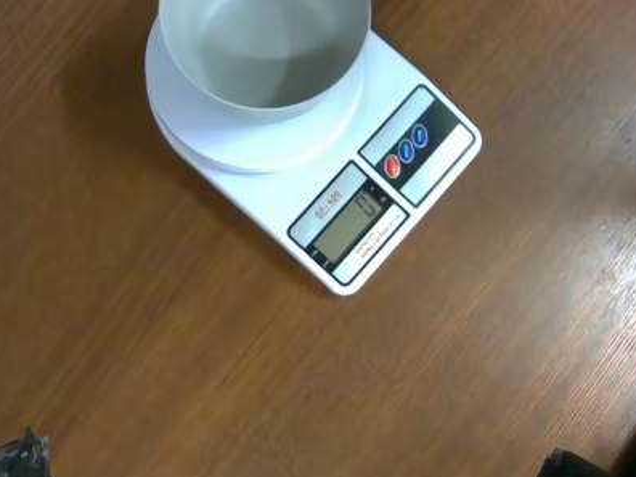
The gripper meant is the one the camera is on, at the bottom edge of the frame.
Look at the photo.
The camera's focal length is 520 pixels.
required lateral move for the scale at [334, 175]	Right
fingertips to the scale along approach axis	0.278 m
